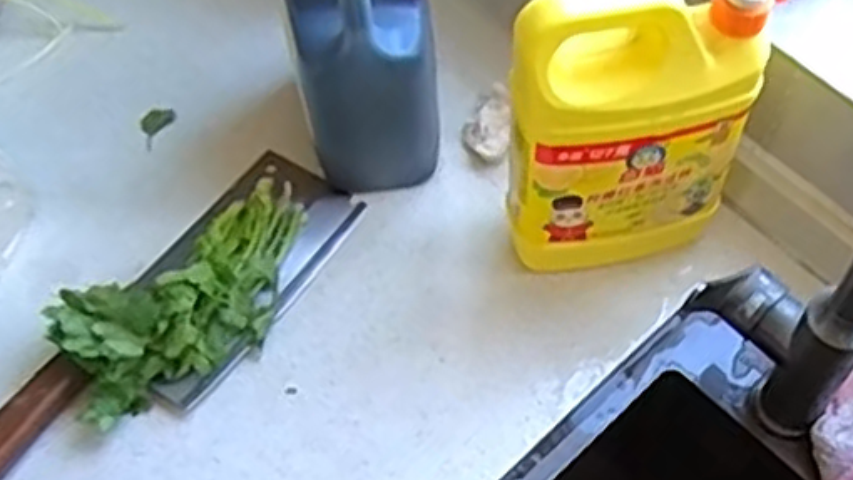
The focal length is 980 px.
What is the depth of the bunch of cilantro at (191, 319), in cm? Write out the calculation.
Endpoints: (52, 362), (301, 222)
Real span ≈ 18.3 cm
Apparent span = √((301 - 52)² + (362 - 222)²) = 286 px
Depth = focal length × real span / apparent span = 980 × 18.3 / 286 = 62.7 cm
